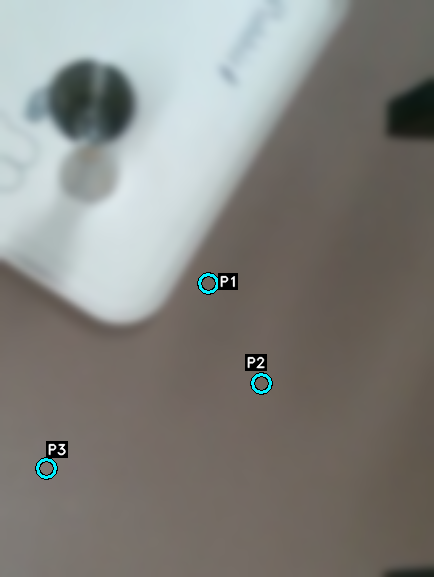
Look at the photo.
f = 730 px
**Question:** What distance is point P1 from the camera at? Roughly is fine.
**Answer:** 49 cm

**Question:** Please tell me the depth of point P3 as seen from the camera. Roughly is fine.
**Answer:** 45 cm

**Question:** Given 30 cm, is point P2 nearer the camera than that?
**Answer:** no

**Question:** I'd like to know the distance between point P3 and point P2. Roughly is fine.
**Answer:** 15 cm

